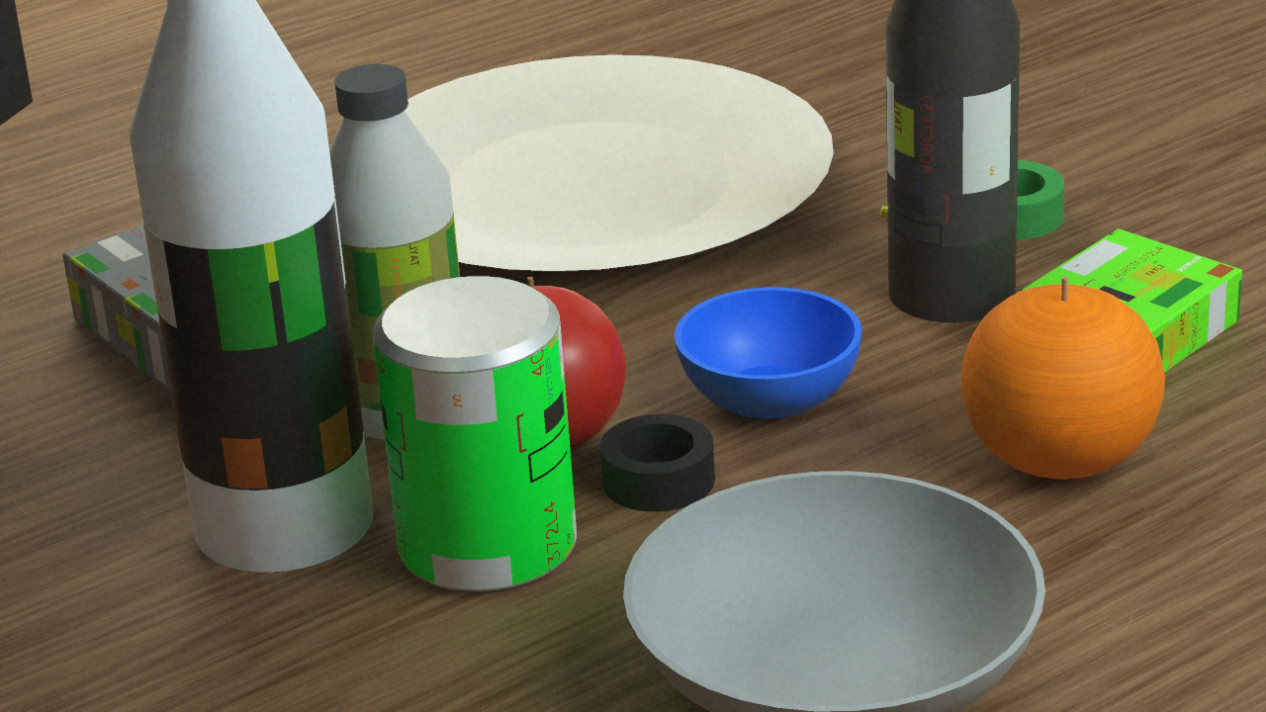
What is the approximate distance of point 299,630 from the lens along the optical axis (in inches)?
42.59

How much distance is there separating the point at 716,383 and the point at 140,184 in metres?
0.270

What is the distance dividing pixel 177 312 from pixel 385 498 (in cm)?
14.2

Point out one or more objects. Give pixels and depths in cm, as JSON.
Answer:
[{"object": "bowl", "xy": [768, 349], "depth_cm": 123.8}]

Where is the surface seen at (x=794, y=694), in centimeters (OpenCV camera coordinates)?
(6.1, 12.7, 102.1)

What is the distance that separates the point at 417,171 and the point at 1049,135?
1.385 ft

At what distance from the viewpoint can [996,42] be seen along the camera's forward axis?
1204mm

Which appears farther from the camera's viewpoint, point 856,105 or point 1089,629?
point 856,105

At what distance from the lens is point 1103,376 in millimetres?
1100

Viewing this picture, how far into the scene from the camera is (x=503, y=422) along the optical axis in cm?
105.6

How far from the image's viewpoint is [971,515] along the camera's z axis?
1.060 metres

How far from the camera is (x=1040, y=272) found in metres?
1.306

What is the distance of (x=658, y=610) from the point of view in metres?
1.040

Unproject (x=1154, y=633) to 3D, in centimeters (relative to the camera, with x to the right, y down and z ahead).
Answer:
(20.1, 10.7, 104.9)

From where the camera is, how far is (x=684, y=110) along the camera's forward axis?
1.469 metres

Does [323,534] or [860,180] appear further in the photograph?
[860,180]

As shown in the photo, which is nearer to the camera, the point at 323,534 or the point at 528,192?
the point at 323,534

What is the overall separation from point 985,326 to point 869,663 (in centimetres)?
17.0
